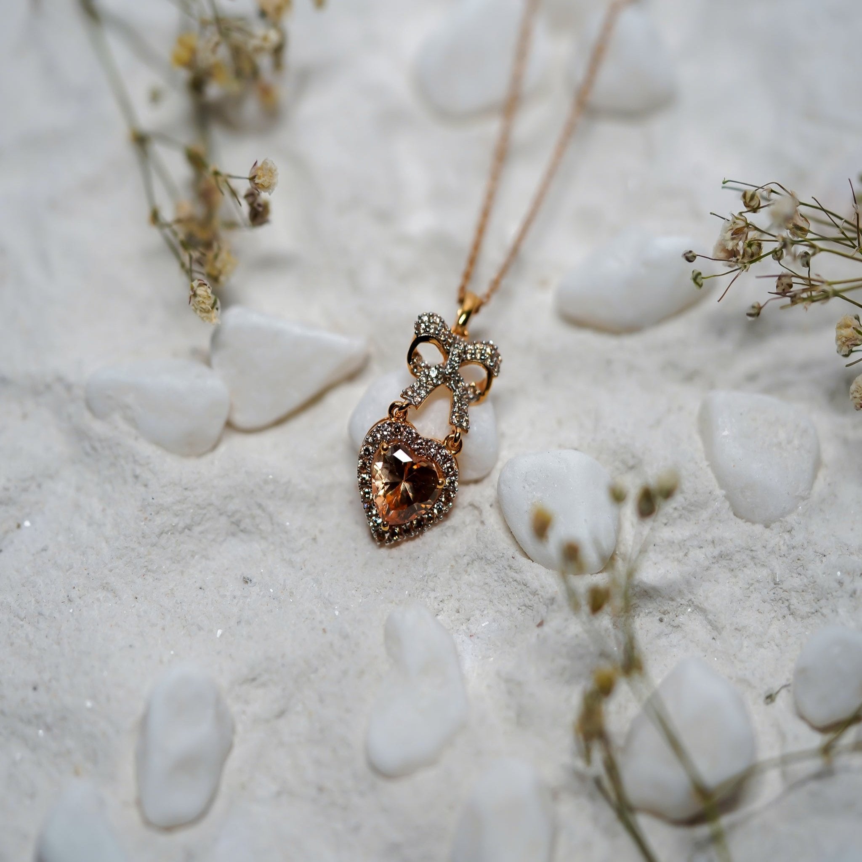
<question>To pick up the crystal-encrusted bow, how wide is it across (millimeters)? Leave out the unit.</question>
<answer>12</answer>
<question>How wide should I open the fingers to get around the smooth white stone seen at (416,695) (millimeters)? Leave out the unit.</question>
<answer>8</answer>
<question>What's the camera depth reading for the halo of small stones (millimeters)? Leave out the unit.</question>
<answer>122</answer>
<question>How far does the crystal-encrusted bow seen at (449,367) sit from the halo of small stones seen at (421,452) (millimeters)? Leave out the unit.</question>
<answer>10</answer>
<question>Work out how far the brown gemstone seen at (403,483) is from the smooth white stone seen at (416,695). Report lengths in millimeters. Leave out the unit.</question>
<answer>23</answer>
